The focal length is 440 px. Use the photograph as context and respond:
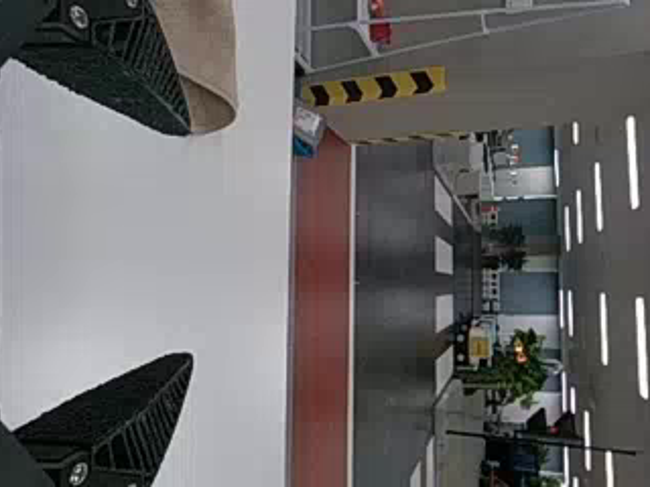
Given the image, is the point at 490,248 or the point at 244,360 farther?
the point at 490,248

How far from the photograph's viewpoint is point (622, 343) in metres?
6.229

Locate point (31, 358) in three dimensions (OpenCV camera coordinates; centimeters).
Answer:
(-18.9, 7.4, 30.3)

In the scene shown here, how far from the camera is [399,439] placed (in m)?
4.385

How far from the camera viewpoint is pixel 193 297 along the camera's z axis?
17.36 inches

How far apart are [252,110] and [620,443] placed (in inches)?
319.60

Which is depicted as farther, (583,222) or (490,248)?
(490,248)

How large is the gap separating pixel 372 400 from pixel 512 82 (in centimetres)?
264.2

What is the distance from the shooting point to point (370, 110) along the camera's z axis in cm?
255.0

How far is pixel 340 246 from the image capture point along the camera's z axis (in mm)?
2994

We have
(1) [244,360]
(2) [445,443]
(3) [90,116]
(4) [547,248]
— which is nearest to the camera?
(3) [90,116]

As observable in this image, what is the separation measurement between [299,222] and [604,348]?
728.9cm

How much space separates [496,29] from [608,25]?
490mm

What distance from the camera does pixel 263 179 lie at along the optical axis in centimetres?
56.2

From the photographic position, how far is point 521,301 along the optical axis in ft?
33.054

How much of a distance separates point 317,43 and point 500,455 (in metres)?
11.500

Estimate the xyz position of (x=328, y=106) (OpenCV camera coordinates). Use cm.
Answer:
(2.4, -78.9, 254.0)

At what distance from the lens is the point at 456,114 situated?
252.2 centimetres

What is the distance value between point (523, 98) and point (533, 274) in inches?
345.82

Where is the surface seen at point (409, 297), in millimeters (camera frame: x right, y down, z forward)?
(964, 609, 4931)

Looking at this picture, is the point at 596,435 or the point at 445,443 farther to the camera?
the point at 596,435

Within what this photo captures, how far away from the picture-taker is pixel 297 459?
2.362 m

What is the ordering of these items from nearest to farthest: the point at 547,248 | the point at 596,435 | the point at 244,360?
the point at 244,360 → the point at 596,435 → the point at 547,248
